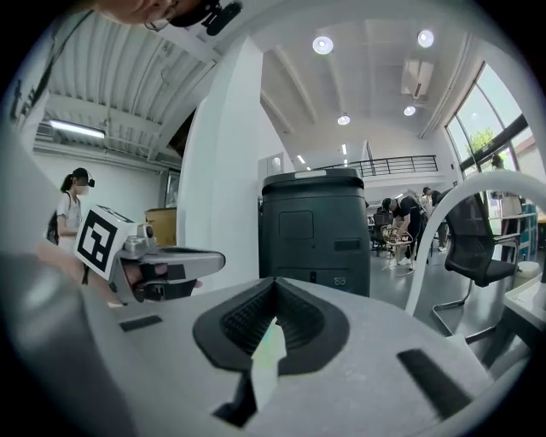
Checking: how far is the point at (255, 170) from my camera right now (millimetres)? 593
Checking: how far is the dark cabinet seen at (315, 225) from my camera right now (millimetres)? 546
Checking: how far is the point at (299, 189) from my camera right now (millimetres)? 582
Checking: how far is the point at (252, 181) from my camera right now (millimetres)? 566
